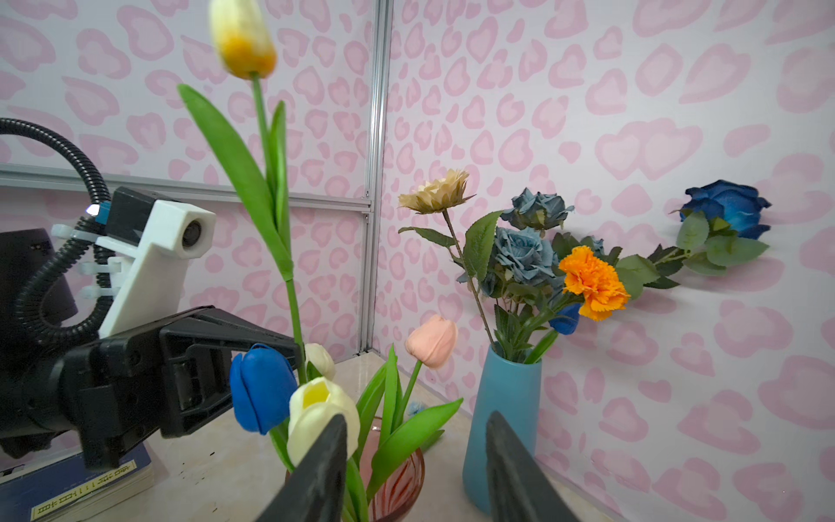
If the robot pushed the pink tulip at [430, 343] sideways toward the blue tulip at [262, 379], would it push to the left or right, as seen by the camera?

left

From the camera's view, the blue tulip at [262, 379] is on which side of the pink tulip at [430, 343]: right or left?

left

